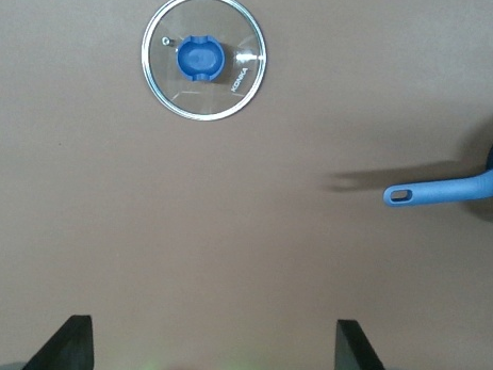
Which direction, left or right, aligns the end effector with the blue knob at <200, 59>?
Left.
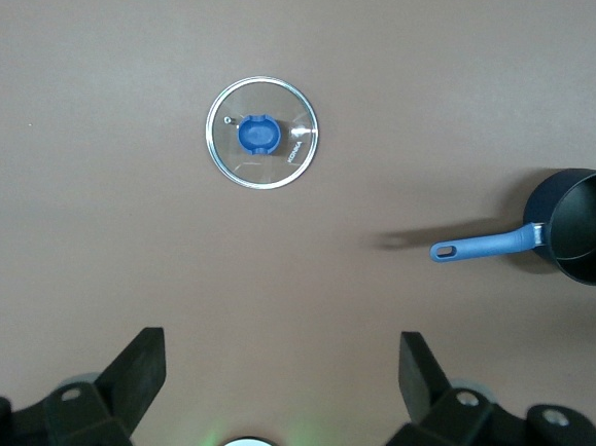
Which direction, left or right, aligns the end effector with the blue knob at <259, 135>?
Left.
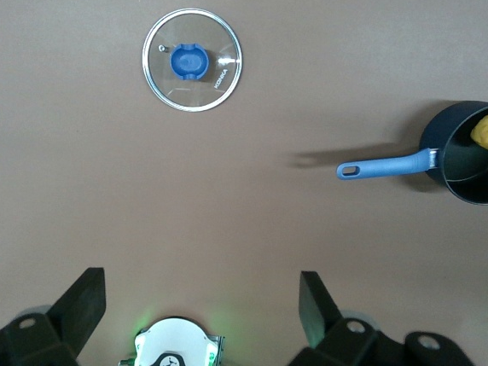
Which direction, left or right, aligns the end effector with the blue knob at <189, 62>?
Left.
